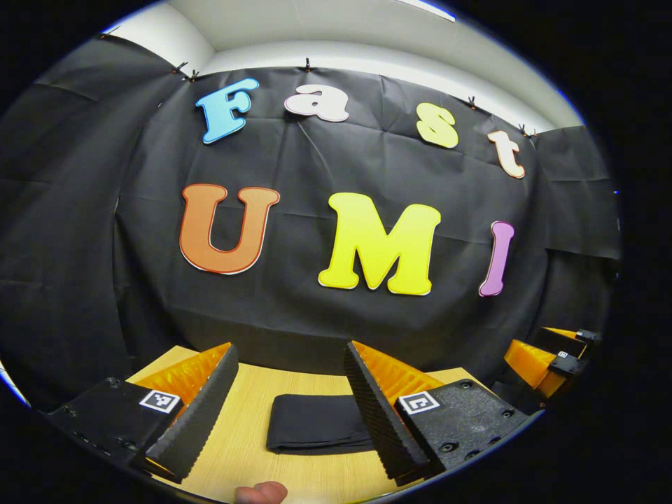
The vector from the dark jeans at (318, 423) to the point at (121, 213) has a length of 91 centimetres.
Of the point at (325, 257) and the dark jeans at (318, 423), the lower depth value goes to the dark jeans at (318, 423).
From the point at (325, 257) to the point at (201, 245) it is 37 centimetres.
